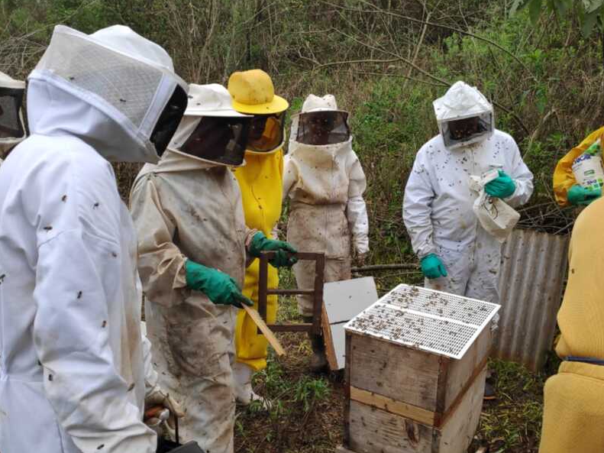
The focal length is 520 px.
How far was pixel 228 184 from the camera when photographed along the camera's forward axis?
2774mm

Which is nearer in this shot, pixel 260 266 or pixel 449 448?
pixel 449 448

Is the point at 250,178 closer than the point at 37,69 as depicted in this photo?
No

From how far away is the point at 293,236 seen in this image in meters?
4.42

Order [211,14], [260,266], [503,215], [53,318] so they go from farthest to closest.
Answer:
[211,14], [503,215], [260,266], [53,318]

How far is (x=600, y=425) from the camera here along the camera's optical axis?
5.22 feet

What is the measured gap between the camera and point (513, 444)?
346 cm

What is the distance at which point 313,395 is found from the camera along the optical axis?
3.99m

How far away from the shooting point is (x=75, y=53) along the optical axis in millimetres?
1498

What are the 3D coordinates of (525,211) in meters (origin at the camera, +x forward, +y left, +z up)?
(5.19, -2.29, 0.16)

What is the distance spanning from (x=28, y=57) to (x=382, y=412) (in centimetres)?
769

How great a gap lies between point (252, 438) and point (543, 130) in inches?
175

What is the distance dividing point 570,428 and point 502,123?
4.84m

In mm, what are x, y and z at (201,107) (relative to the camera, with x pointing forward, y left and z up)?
(2522, 477, 570)

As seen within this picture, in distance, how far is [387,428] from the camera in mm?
2268

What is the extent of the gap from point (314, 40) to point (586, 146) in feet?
22.1

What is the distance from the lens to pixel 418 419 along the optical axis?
7.05 ft

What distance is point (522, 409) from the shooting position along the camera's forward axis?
12.6ft

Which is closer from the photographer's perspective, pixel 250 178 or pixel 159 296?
pixel 159 296

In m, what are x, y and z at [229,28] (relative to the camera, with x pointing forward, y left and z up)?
(9.02, 1.23, 3.38)

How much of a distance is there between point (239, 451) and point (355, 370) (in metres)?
1.49

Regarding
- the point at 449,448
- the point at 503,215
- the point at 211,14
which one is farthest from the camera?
the point at 211,14

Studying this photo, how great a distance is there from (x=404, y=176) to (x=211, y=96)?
14.4 ft
